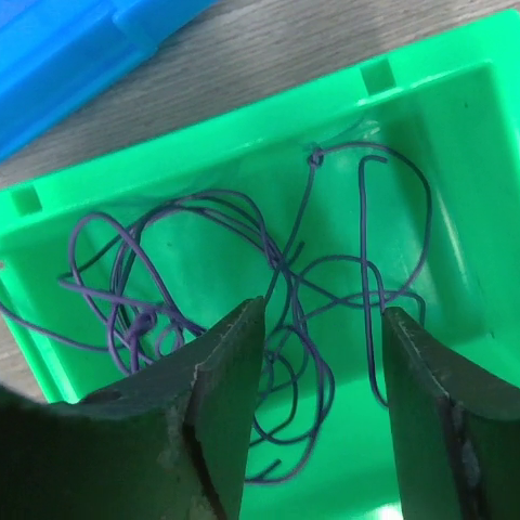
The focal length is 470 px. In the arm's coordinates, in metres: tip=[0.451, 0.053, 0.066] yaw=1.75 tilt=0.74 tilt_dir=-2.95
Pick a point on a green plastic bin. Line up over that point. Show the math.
Green plastic bin: pixel (495, 200)
Spot straight below the gripper: (325, 286)
Offset right in the image ≈ 0.050 m
Offset up in the image ≈ 0.036 m
Image right, in the arm's axes = (cos(yaw), sin(yaw)) = (cos(1.75), sin(1.75)) = (-0.178, 0.984)
Image up, in the arm's axes = (-sin(yaw), cos(yaw)) = (-0.984, -0.178)
Move = offset right × image right + offset up × image up = 0.050 × (-0.178, 0.984) + 0.036 × (-0.984, -0.178) = (-0.044, 0.043) m
Target = tip + move = (0.451, 0.053) + (-0.044, 0.043) = (0.407, 0.096) m
Distance to move = √((-0.044)² + 0.043²) = 0.062 m
Lined up before the move (within 0.02 m)? 0.062 ≥ 0.02, so no
